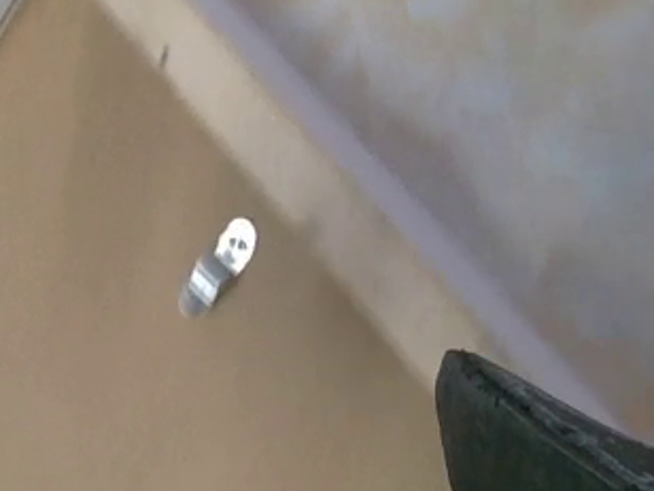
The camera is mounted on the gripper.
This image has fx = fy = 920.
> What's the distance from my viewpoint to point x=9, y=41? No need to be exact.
about 23 cm
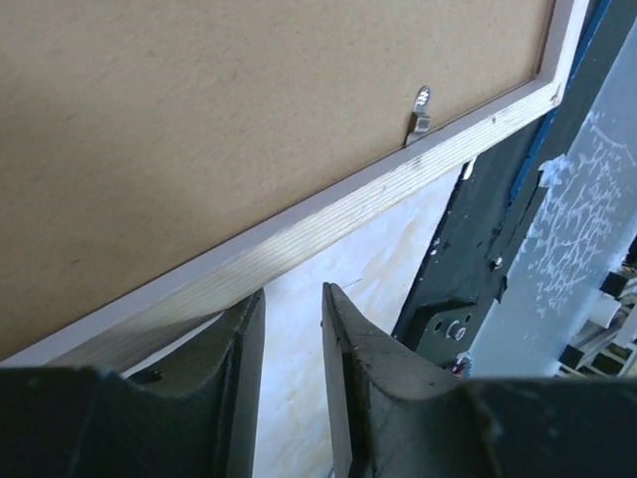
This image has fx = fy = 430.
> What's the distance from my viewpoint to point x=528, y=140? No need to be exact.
about 25 cm
